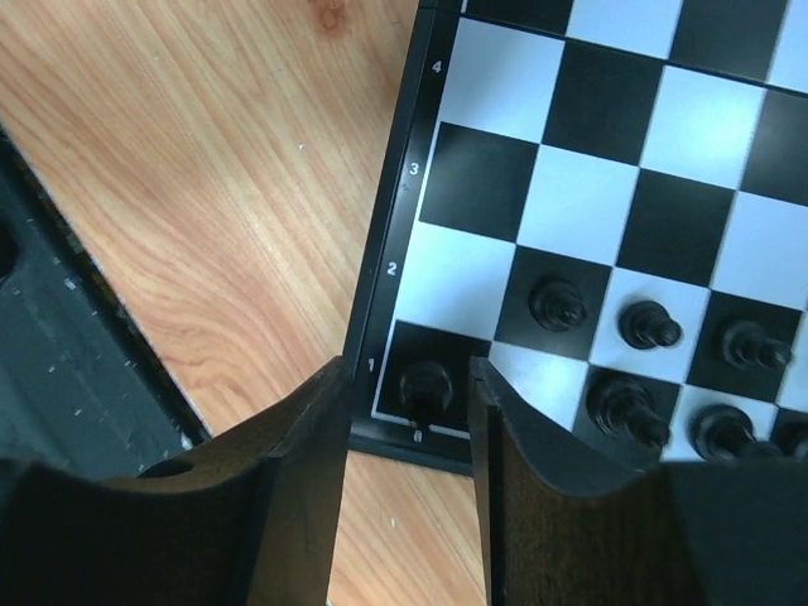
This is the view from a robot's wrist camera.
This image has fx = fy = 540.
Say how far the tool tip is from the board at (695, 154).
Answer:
10.9 cm
